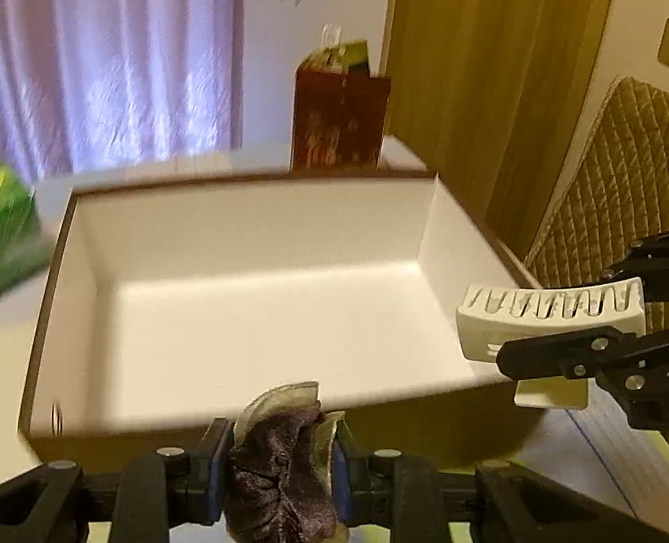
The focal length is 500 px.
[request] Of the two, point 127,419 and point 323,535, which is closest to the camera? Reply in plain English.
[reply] Point 127,419 and point 323,535 differ in depth, and the closer of them is point 323,535.
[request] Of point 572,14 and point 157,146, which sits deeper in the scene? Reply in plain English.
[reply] Of the two, point 572,14 and point 157,146, the farther is point 157,146.
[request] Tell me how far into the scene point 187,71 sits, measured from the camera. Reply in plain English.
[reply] The distance between the lens and point 187,71 is 1372 millimetres.
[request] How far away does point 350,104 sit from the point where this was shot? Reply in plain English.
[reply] Point 350,104 has a depth from the camera of 528 millimetres.
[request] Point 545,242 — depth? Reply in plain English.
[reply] The estimated depth of point 545,242 from the camera is 994 millimetres.
